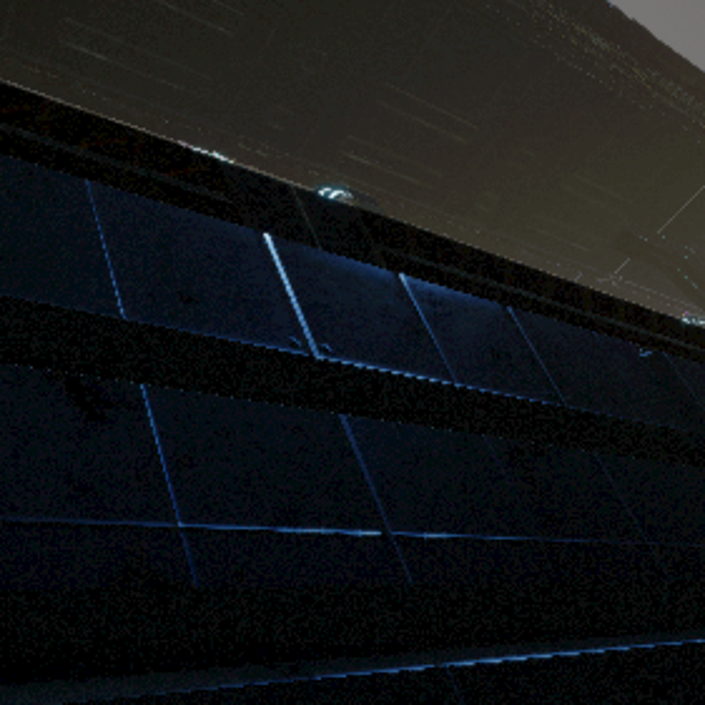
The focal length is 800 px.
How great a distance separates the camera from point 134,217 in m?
2.92

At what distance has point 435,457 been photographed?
297 centimetres

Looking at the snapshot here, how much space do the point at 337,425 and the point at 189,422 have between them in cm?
60

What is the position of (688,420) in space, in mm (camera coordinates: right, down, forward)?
(1961, 436, 4911)

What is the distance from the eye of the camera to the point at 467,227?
2118 centimetres

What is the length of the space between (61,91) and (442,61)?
734cm

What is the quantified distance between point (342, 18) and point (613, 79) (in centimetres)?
670

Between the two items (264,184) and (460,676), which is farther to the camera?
(264,184)

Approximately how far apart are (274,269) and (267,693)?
1.81 meters

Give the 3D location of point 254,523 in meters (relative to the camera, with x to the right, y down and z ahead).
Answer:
(-0.28, 0.49, 2.21)

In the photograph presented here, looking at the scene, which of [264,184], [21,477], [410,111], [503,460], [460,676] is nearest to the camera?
[21,477]

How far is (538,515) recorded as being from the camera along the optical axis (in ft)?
10.2

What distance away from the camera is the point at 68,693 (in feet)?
5.18

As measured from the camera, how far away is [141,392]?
2317 millimetres

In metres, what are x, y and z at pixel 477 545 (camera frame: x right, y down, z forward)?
(0.43, 0.68, 2.75)

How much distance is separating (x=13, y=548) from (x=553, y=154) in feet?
65.3

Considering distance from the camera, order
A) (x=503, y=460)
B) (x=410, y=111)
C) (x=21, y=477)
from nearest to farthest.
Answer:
(x=21, y=477)
(x=503, y=460)
(x=410, y=111)

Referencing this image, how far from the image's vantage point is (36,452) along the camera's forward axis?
1945mm

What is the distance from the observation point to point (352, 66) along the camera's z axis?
1662cm

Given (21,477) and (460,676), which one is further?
(460,676)

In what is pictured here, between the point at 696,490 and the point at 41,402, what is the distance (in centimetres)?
332

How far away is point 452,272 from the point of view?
5.69 meters

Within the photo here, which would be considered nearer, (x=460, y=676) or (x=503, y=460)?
(x=460, y=676)
